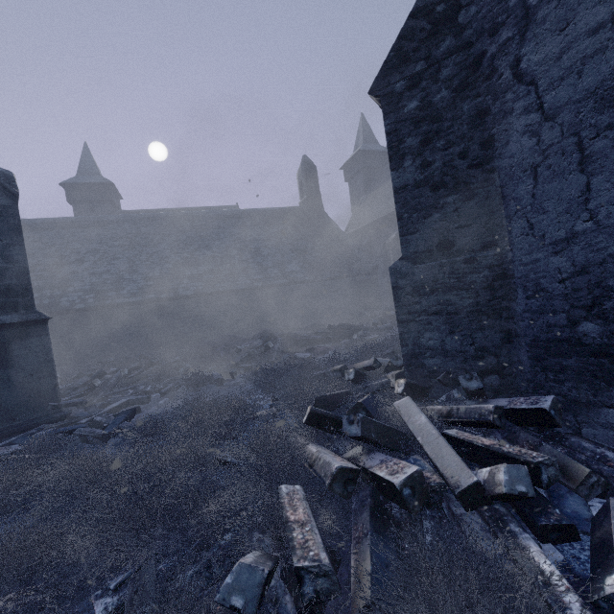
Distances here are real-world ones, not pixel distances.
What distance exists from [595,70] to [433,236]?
2.02 meters

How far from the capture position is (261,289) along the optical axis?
57.0 ft

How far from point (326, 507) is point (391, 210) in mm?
23236

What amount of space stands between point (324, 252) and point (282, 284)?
4.47 metres

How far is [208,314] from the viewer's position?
16.4 m

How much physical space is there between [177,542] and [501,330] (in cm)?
404

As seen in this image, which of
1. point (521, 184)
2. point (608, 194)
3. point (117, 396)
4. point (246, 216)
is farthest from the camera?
point (246, 216)

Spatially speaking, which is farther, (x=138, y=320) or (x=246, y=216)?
(x=246, y=216)

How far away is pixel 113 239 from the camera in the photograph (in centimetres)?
1878

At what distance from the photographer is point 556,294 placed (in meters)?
3.23

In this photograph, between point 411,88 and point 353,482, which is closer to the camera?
point 353,482

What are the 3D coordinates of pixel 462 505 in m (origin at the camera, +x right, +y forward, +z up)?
(1.23, 2.41, -1.56)

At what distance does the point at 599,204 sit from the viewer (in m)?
2.79

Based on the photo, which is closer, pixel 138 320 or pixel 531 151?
pixel 531 151

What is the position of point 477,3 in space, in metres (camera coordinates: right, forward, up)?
(1.98, 3.57, 3.53)

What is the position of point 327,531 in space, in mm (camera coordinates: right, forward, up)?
(163, 2430, -1773)

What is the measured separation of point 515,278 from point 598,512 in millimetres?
2325

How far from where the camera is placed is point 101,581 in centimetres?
224

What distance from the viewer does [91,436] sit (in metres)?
5.19

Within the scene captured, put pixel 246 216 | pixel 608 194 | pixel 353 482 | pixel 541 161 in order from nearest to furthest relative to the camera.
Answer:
pixel 353 482 < pixel 608 194 < pixel 541 161 < pixel 246 216

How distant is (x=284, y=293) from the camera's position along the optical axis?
699 inches

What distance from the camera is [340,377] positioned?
226 inches

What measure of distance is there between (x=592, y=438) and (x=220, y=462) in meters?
4.05
